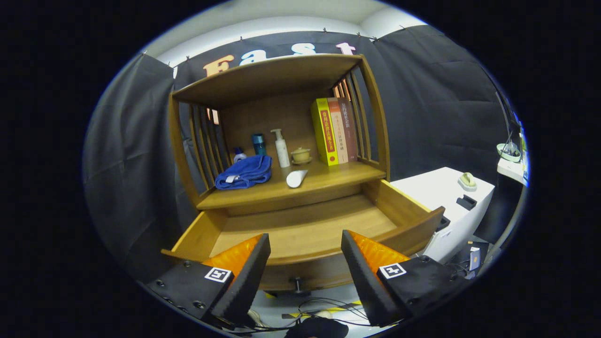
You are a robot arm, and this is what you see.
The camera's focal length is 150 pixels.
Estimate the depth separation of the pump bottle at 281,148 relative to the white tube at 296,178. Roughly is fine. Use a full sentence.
With the white tube at 296,178 set to zero depth, the pump bottle at 281,148 sits at 25 centimetres.
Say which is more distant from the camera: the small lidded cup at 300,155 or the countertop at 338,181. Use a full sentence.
Of the small lidded cup at 300,155 and the countertop at 338,181, the camera is farther from the small lidded cup.
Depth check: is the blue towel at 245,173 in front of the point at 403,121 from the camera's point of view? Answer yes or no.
yes
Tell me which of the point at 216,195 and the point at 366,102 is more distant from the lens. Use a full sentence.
Of the pair the point at 216,195 and the point at 366,102, the one farther out is the point at 366,102.
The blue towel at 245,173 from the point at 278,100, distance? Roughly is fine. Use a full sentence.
The real-world distance between the blue towel at 245,173 and the point at 278,100 is approximately 42 centimetres.
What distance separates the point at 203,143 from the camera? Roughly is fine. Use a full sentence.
The point at 203,143 appears at a camera distance of 44 centimetres.
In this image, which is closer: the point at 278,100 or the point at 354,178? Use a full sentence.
In this photo, of the point at 278,100 and the point at 354,178, the one closer to the camera is the point at 354,178.
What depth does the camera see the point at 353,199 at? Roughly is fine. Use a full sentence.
Measured from the camera, the point at 353,199 is 50 centimetres away.
